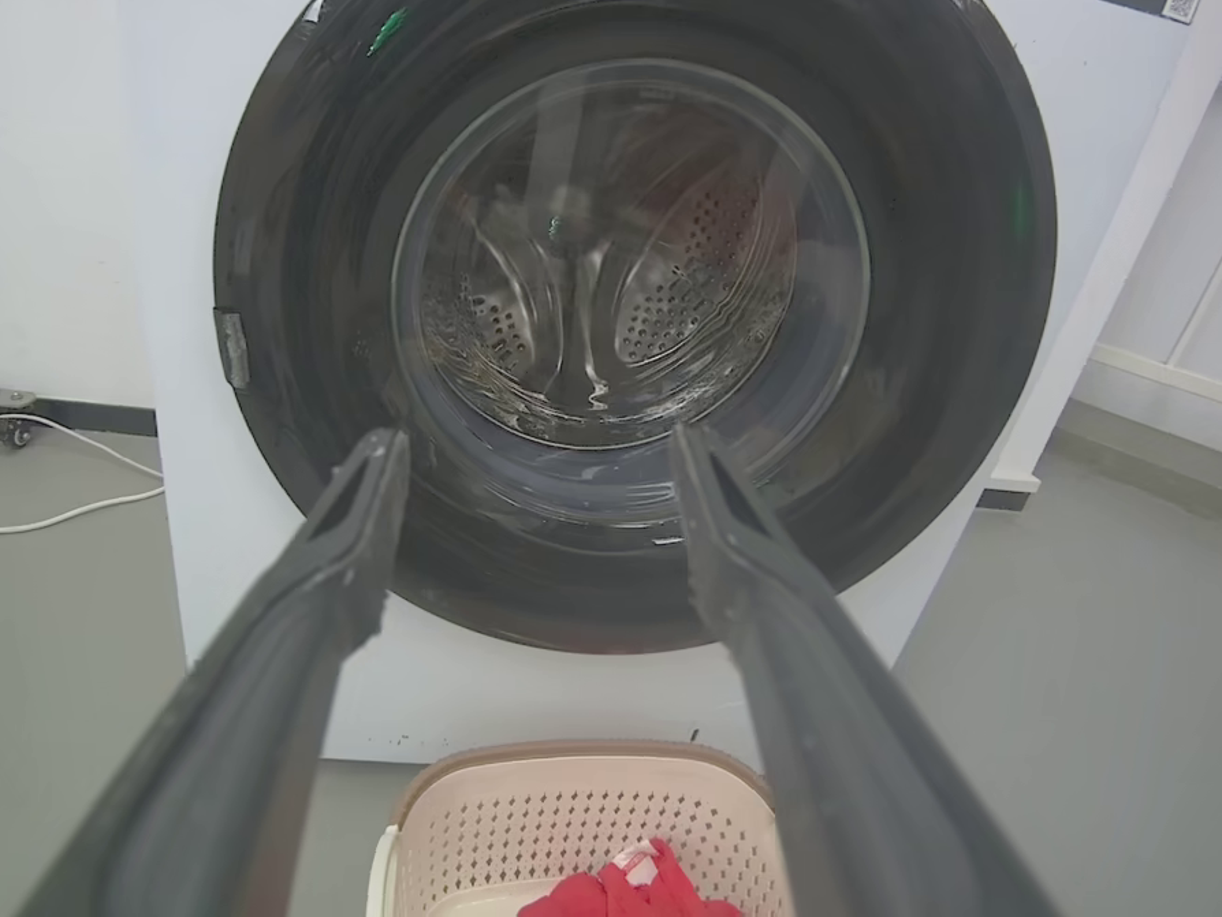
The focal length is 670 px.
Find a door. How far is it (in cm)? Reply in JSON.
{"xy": [953, 276], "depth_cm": 39.0}
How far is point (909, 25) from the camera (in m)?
0.325
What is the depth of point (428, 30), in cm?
33.2
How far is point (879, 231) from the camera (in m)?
0.394
